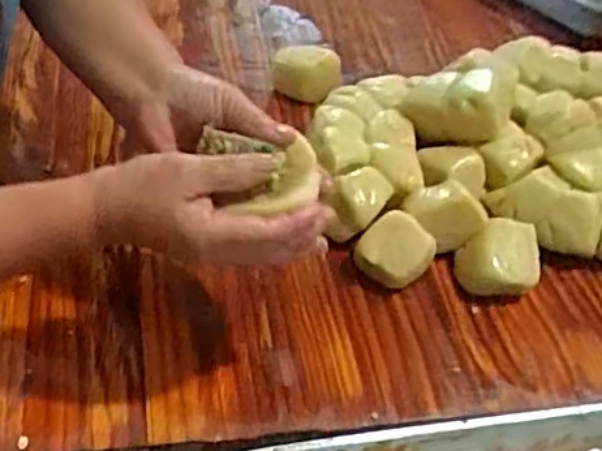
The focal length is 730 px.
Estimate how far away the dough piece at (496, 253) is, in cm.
61.3
